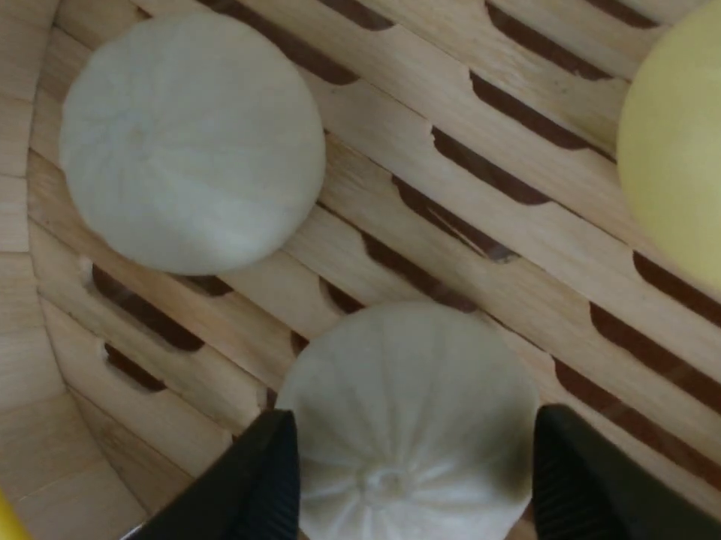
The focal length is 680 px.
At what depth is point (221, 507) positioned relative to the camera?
84 millimetres

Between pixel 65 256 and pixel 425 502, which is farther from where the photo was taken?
pixel 65 256

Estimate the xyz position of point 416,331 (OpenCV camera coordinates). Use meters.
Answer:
(0.010, 0.011, 0.126)

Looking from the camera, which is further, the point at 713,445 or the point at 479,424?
the point at 713,445

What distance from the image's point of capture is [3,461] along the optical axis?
0.141m

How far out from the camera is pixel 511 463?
0.115 meters

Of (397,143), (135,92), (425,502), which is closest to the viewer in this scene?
(425,502)

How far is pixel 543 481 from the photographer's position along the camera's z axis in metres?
0.109

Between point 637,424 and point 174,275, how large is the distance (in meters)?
0.111

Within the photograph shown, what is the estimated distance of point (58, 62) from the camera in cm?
16.9

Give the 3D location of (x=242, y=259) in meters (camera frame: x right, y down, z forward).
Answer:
(-0.025, -0.002, 0.145)

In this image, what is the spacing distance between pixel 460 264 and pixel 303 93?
5.0 cm

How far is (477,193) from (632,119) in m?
0.039

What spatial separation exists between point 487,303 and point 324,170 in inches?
1.91

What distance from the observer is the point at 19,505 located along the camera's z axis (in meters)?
0.138

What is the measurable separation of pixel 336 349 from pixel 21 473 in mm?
73

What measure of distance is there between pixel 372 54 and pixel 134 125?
0.057 m

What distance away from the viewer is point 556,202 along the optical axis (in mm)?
149

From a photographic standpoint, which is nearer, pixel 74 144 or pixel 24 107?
pixel 74 144

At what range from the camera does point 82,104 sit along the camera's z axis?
13.5 centimetres

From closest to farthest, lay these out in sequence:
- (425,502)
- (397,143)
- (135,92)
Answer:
(425,502) < (135,92) < (397,143)

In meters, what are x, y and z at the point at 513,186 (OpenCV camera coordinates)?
(0.034, -0.019, 0.151)

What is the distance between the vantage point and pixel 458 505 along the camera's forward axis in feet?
0.364
